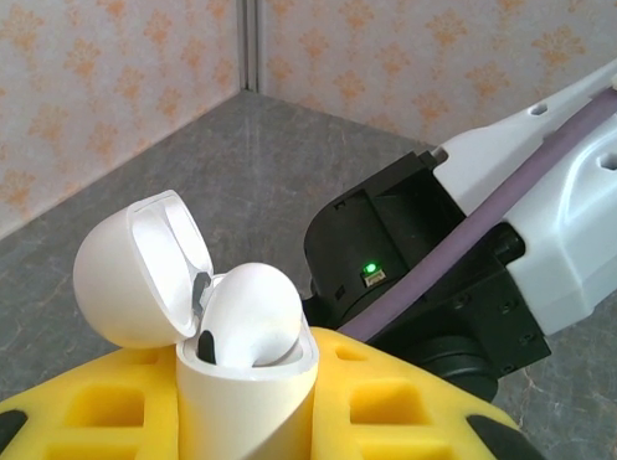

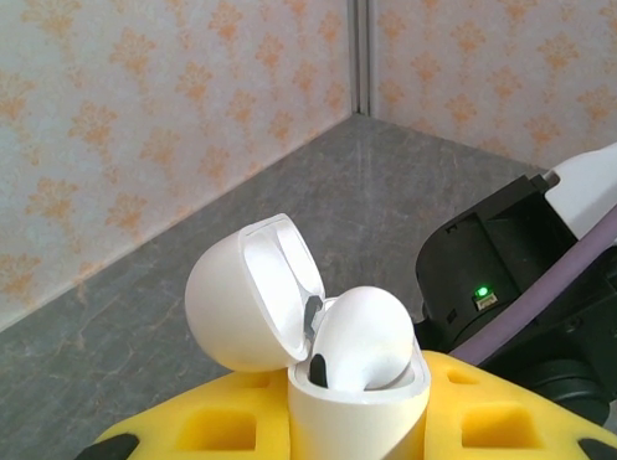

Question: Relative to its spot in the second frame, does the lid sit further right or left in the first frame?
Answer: left

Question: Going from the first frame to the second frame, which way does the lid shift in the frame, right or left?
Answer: right

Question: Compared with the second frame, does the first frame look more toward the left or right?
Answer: right

